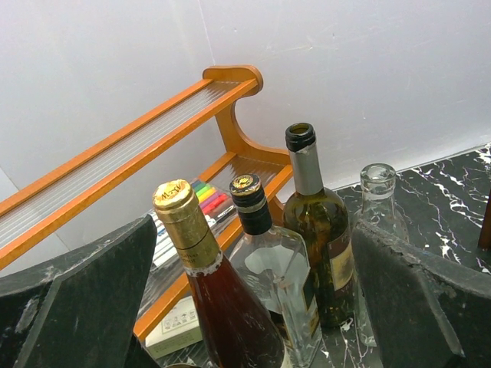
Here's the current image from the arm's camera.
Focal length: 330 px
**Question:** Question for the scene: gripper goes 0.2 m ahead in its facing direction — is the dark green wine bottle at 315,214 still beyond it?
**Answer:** no

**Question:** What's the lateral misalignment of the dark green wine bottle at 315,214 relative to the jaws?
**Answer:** right by 0.064 m

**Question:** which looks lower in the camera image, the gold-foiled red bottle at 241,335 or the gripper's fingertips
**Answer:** the gold-foiled red bottle at 241,335

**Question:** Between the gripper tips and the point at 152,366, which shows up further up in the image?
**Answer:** the gripper tips

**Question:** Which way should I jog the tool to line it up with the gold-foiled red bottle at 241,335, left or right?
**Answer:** left

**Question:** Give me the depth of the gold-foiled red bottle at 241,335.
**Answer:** 0.286 m

